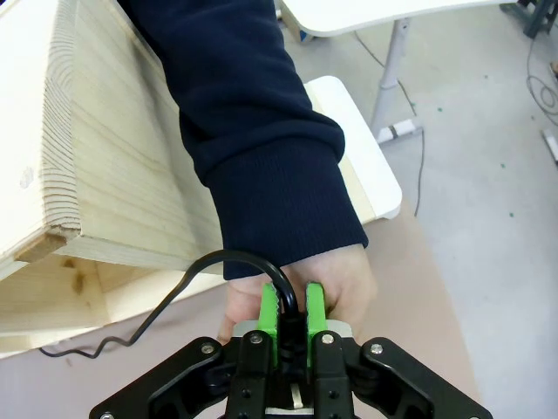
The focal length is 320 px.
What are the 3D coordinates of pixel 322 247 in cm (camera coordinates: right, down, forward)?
(2.1, 1.5, 15.9)

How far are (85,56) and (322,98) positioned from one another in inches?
12.47

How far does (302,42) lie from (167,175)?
1.726m

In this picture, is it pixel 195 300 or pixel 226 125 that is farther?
pixel 195 300

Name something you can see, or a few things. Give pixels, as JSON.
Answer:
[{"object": "cable", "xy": [188, 278]}]

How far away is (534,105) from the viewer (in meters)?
1.321

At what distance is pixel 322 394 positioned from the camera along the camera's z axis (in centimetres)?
7.5

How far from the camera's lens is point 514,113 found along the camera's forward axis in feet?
4.350

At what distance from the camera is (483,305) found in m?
1.166

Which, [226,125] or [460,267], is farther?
[460,267]

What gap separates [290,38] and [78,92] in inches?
71.03

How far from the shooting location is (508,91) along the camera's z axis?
135.6cm

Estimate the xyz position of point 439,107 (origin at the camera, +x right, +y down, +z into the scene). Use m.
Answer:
(0.807, -0.549, 1.388)

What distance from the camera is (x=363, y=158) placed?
1.193 ft

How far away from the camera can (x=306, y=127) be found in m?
0.172

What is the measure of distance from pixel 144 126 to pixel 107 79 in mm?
42

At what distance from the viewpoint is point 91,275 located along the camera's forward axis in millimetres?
345

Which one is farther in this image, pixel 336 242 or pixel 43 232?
pixel 336 242
